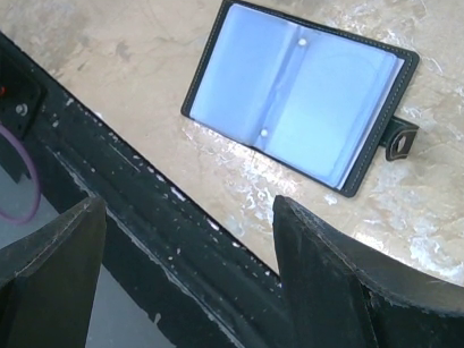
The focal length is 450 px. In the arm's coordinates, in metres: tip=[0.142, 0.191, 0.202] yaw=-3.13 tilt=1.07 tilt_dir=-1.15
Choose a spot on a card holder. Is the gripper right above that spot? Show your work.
Card holder: pixel (306, 92)
Going straight down, the gripper lands at: (349, 193)
Gap right in the image ≈ -0.027 m
Gap up in the image ≈ 0.071 m
Image right, in the arm's axes = (cos(yaw), sin(yaw)) = (cos(-3.13), sin(-3.13)) = (-1.000, -0.012)
Image up, in the arm's axes = (-sin(yaw), cos(yaw)) = (0.012, -1.000)
Move = gap right × image right + gap up × image up = -0.027 × (-1.000, -0.012) + 0.071 × (0.012, -1.000) = (0.028, -0.071) m
Target = tip + move = (0.142, 0.191) + (0.028, -0.071) = (0.170, 0.120) m
Distance to move = √(0.028² + (-0.071)²) = 0.076 m
Lined up (within 0.02 m)? 0.076 ≥ 0.02, so no
